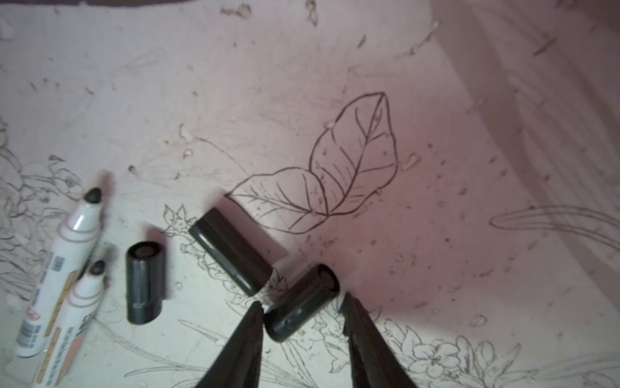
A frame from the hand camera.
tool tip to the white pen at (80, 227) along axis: 0.5 inches
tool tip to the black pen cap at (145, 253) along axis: 0.4 inches
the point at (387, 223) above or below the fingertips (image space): above
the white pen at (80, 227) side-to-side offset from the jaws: left by 3.5 inches
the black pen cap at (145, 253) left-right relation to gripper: left
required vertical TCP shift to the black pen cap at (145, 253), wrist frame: up by 0.9 inches
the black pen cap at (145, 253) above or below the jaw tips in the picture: above
